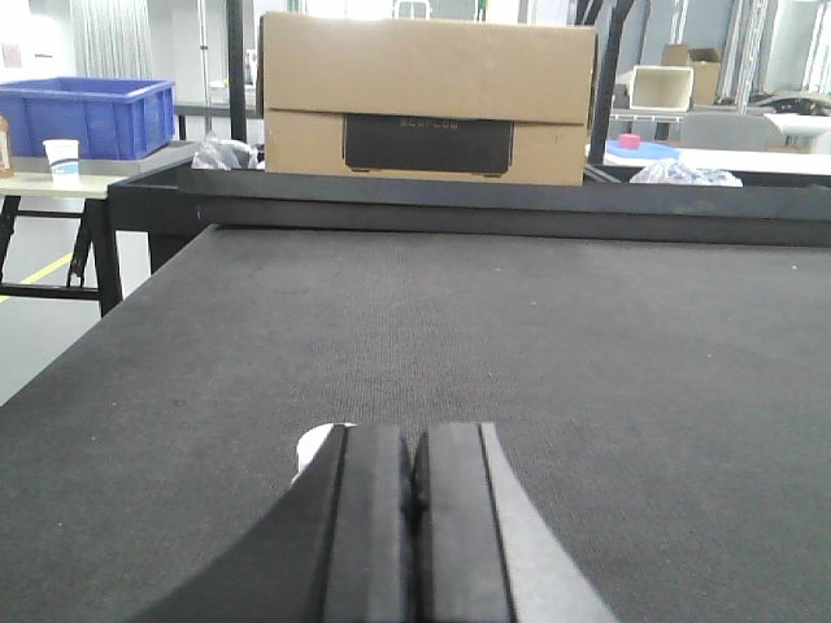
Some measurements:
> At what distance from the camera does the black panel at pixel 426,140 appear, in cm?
Depth: 97.7 centimetres.
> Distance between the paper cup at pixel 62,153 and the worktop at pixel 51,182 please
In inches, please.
I'd say 2.7 inches.
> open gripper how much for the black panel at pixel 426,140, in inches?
It's about 3.1 inches across.
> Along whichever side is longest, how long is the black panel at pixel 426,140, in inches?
Estimated 10.2 inches.
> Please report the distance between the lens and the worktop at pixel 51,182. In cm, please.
143.9 centimetres from the camera.
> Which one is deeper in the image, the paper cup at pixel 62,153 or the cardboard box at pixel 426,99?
Looks like the paper cup.
